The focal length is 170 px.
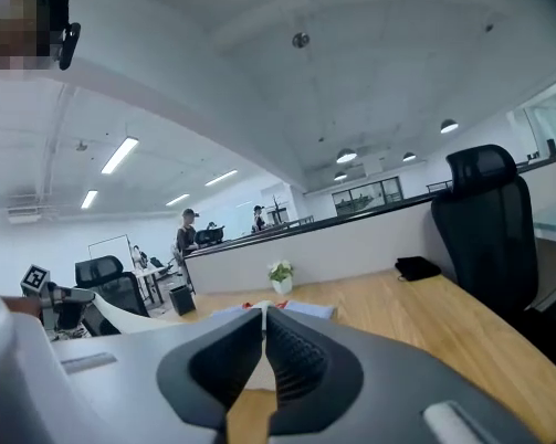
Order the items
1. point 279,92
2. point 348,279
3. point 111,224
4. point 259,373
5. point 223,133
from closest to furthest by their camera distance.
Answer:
point 259,373 → point 348,279 → point 223,133 → point 279,92 → point 111,224

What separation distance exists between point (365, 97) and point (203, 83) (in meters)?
3.881

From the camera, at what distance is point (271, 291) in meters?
0.758

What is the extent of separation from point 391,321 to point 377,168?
22.065 ft

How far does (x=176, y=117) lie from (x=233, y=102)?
104.8 cm

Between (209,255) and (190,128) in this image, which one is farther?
(190,128)

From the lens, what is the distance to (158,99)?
90.4 centimetres

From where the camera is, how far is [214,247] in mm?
949

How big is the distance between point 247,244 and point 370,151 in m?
6.700

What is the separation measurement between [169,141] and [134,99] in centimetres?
309.4

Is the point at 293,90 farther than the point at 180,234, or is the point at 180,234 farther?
the point at 293,90

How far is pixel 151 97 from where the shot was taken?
85.4cm

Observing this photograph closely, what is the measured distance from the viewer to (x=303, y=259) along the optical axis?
0.748 m

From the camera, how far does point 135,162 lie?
333.3cm

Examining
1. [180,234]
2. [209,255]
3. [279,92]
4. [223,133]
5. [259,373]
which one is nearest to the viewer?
[259,373]

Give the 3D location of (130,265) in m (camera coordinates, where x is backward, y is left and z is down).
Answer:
(-3.055, 3.454, 1.014)

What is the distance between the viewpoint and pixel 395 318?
1.133 feet

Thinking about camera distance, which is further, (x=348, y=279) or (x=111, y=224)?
(x=111, y=224)

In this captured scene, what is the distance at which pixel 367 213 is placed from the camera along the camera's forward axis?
0.664 metres

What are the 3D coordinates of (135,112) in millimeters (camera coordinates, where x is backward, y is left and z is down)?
(-2069, 2476, -1984)

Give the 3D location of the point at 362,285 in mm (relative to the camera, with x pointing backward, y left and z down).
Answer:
(-582, -323, 240)

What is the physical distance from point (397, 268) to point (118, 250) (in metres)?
4.886

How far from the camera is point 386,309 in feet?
1.292
